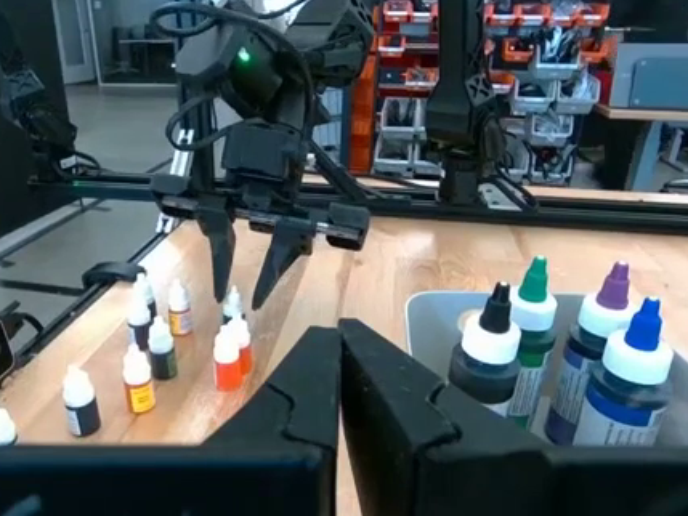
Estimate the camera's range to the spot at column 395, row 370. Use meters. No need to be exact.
0.08 m.
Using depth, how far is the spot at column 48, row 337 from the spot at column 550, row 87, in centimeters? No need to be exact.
207 cm.
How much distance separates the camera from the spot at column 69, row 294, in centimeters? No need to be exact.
206 cm.
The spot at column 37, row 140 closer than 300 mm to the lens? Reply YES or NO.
NO.
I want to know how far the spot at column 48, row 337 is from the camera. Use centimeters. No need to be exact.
41 cm.
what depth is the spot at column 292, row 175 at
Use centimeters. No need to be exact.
40 cm.
